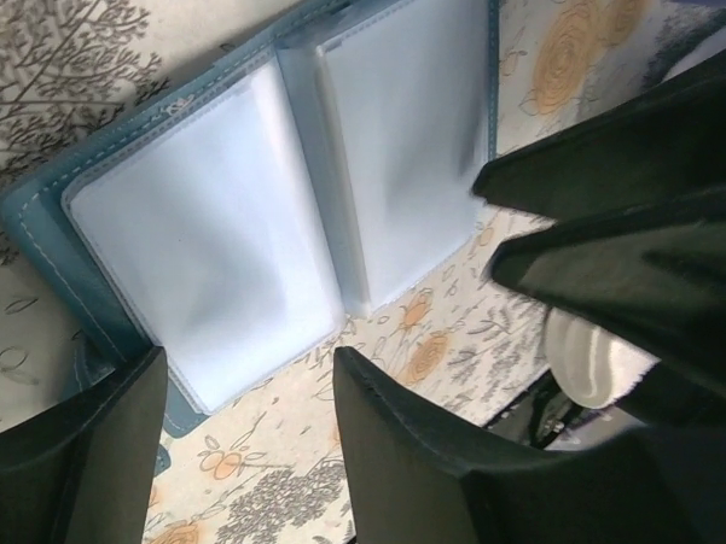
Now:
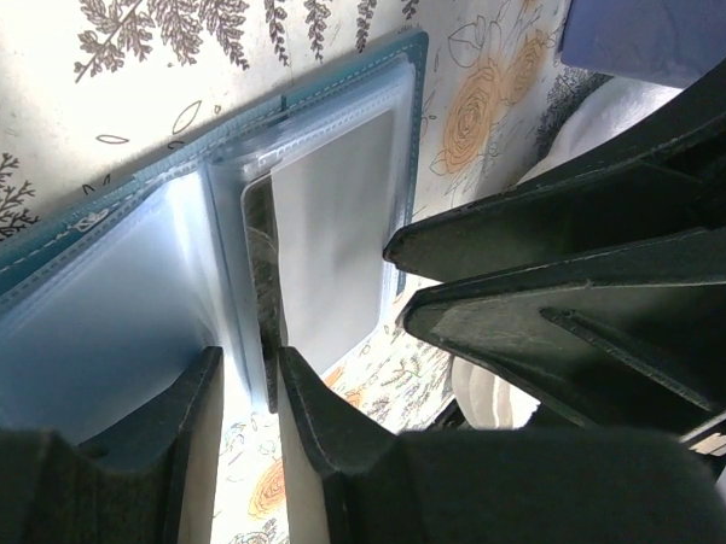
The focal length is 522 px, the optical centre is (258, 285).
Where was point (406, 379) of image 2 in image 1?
[495, 333]
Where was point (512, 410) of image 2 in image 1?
[612, 374]
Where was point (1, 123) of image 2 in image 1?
[151, 27]
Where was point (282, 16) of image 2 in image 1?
out of view
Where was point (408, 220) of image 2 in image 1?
[494, 153]
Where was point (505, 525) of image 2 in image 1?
on the gripper
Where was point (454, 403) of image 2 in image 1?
[548, 373]
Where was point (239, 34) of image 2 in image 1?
out of view
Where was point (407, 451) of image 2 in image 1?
on the gripper
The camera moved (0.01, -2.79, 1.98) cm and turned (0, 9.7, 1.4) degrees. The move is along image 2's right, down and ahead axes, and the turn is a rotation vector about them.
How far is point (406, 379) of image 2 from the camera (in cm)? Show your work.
Same point in image 1: (495, 333)
Lens distortion: small
Without the rotation = (495, 333) rotated by (0, -9.7, -1.4) degrees = (396, 326)
Disparity in y = 326 − 379 = -53 px
Pixels from centre = 326 − 285 = 41 px
Depth = (focal length × move down − pixels from centre × move ahead) / disparity = (522 × (-2.79) − 41 × 1.98) / (-53) = (-1456.38 − 81.18) / (-53) = -1537.56 / (-53) = 29.0 cm
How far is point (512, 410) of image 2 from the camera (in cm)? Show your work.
Same point in image 1: (612, 374)
Lens distortion: small
Without the rotation = (612, 374) rotated by (0, -9.7, -1.4) degrees = (497, 359)
Disparity in y = 359 − 410 = -51 px
Pixels from centre = 359 − 285 = 74 px
Depth = (focal length × move down − pixels from centre × move ahead) / disparity = (522 × (-2.79) − 74 × 1.98) / (-51) = (-1456.38 − 146.52) / (-51) = -1602.9 / (-51) = 31.4 cm
